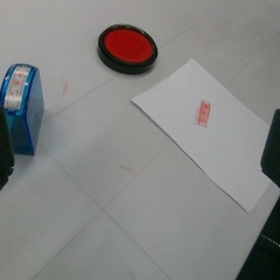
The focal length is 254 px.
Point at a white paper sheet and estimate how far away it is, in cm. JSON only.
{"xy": [223, 145], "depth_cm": 25.4}
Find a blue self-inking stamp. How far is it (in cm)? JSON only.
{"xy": [21, 107], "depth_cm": 16.5}
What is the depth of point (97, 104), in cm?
24.8
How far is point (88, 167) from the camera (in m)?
0.21
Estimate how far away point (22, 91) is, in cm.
16.8
